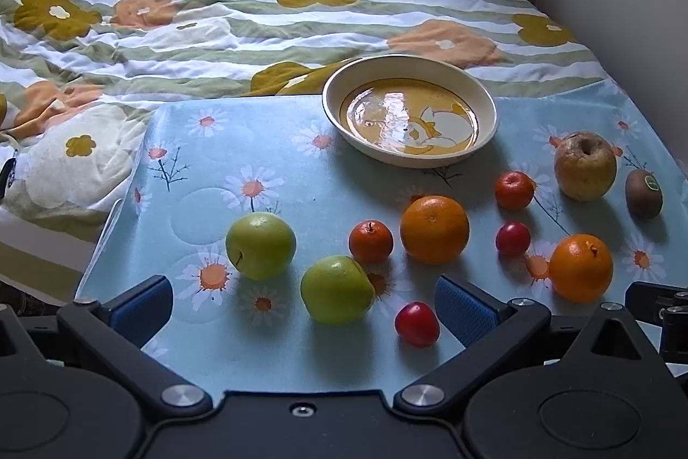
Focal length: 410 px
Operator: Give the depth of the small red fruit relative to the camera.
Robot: 0.275m
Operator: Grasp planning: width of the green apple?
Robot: 0.050m
